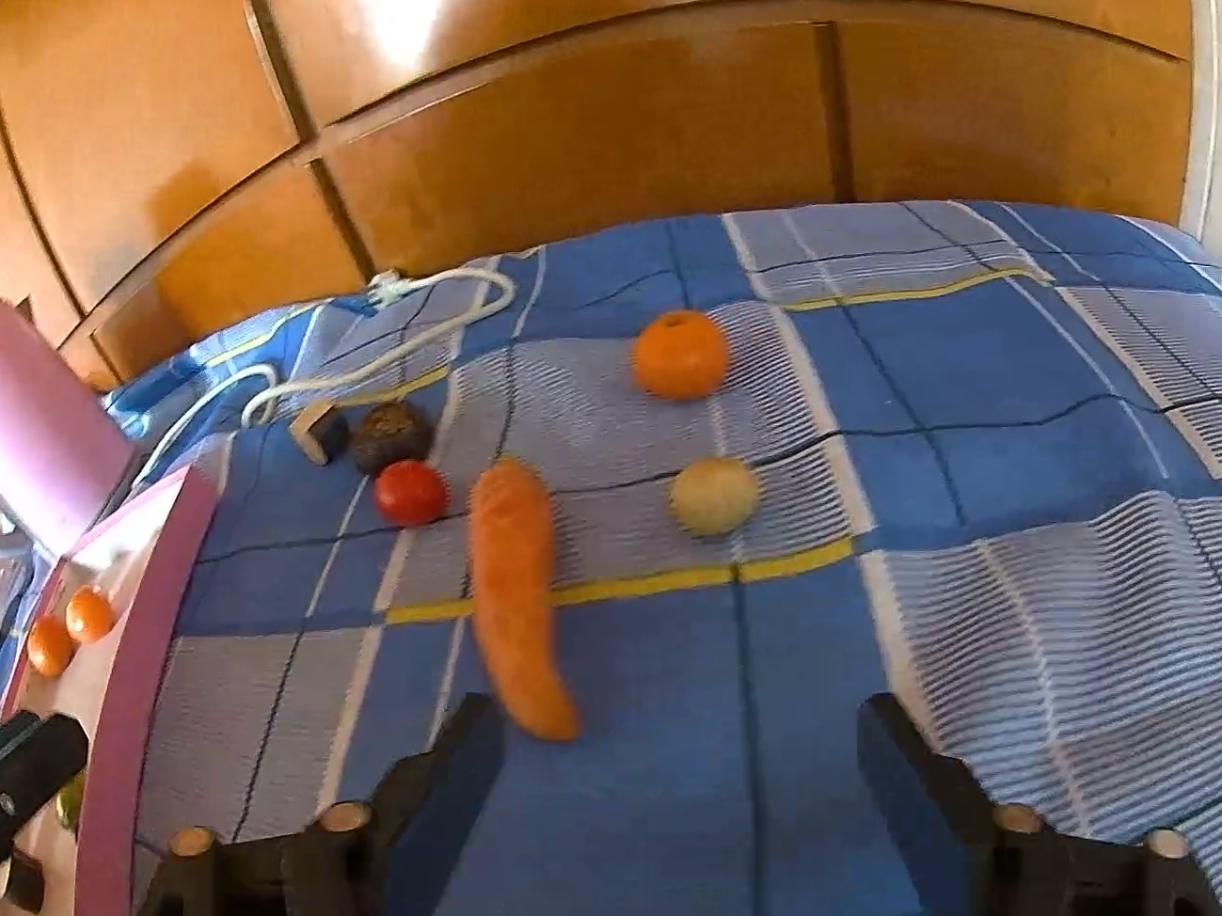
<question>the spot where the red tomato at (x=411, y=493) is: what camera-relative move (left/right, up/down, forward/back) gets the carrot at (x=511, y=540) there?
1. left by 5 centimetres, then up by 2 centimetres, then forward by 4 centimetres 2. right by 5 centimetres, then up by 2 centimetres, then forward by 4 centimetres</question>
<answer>1</answer>
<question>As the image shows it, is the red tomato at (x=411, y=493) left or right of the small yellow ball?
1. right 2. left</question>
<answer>2</answer>
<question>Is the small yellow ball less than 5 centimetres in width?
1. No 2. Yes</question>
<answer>2</answer>
